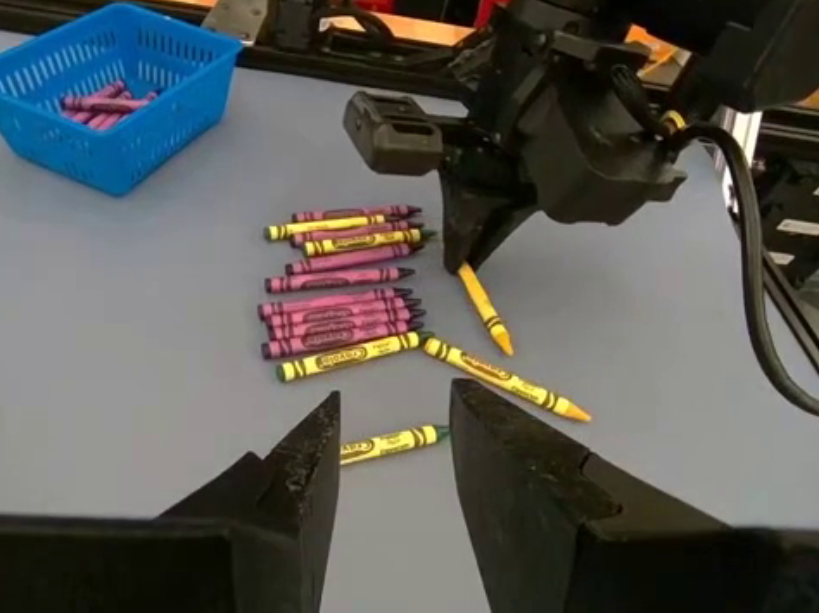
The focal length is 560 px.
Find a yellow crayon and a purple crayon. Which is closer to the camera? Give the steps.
Yellow crayon: at (545, 398), depth ≈ 28.8 cm
Purple crayon: at (384, 252), depth ≈ 34.9 cm
Compare the depths: 28.8 < 34.9
Closer: yellow crayon
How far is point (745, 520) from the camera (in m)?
0.27
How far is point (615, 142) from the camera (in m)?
0.24
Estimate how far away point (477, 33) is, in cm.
46.7
